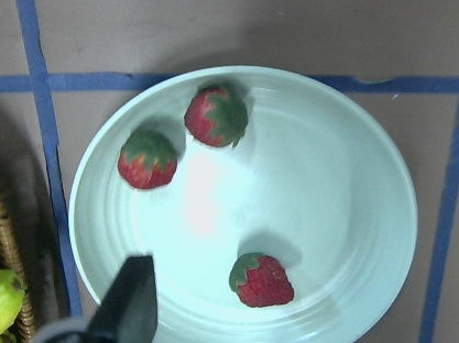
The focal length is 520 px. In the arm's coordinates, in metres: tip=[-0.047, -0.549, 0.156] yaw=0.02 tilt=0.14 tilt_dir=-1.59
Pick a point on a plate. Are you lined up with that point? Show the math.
Plate: at (313, 191)
Where the gripper would land: (298, 128)
Offset right in the image ≈ 0.008 m
Offset up in the image ≈ -0.040 m
Image right, in the arm's axes = (cos(yaw), sin(yaw)) = (cos(0.02), sin(0.02)) = (1.000, 0.020)
Image up, in the arm's axes = (-sin(yaw), cos(yaw)) = (-0.020, 1.000)
Move = offset right × image right + offset up × image up = 0.008 × (1.000, 0.020) + (-0.040) × (-0.020, 1.000) = (0.009, -0.040) m
New position = tip + move = (-0.047, -0.549) + (0.009, -0.040) = (-0.038, -0.589) m
Distance to move = √(0.009² + (-0.040)²) = 0.041 m
Lined up (within 0.02 m)? 0.041 ≥ 0.02, so no
